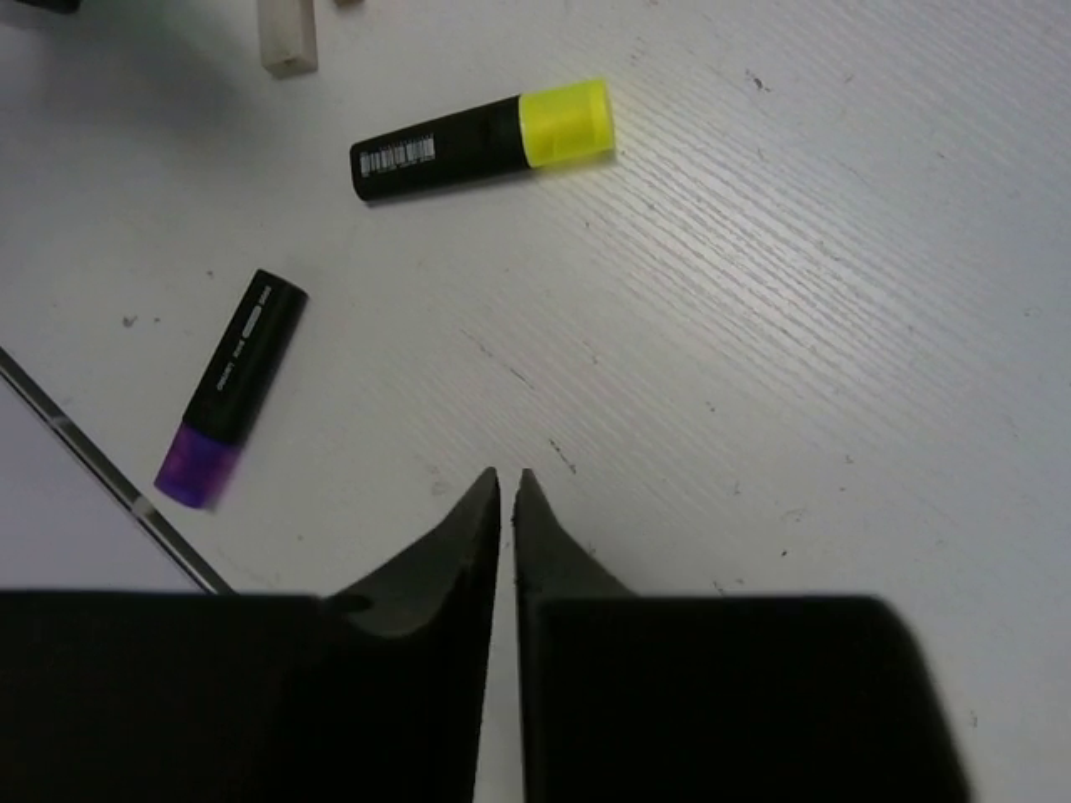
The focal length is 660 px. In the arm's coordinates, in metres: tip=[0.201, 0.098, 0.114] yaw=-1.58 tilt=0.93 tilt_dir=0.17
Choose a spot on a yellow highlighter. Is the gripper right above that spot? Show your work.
Yellow highlighter: pixel (487, 141)
Spot straight below the gripper: (581, 462)
Error right in the picture ~ -0.033 m
Error up in the picture ~ 0.119 m
Picture right, in the arm's axes = (cos(yaw), sin(yaw)) = (cos(-1.58), sin(-1.58)) = (-0.009, -1.000)
Picture up, in the arm's axes = (-sin(yaw), cos(yaw)) = (1.000, -0.009)
Move = error right * picture right + error up * picture up = -0.033 * (-0.009, -1.000) + 0.119 * (1.000, -0.009) = (0.119, 0.032) m
Target = tip + move = (0.201, 0.098) + (0.119, 0.032) = (0.320, 0.130) m
Distance to move = sqrt(0.119**2 + 0.032**2) = 0.123 m
Lined up (within 0.02 m)? 0.123 >= 0.02, so no
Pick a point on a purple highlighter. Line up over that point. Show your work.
Purple highlighter: pixel (231, 390)
Spot straight below the gripper: (581, 462)
Error right in the picture ~ -0.145 m
Error up in the picture ~ 0.027 m
Picture right, in the arm's axes = (cos(yaw), sin(yaw)) = (cos(-1.58), sin(-1.58)) = (-0.009, -1.000)
Picture up, in the arm's axes = (-sin(yaw), cos(yaw)) = (1.000, -0.009)
Move = error right * picture right + error up * picture up = -0.145 * (-0.009, -1.000) + 0.027 * (1.000, -0.009) = (0.028, 0.145) m
Target = tip + move = (0.201, 0.098) + (0.028, 0.145) = (0.229, 0.243) m
Distance to move = sqrt(0.028**2 + 0.145**2) = 0.148 m
Already lined up (within 0.02 m)? 0.148 >= 0.02, so no
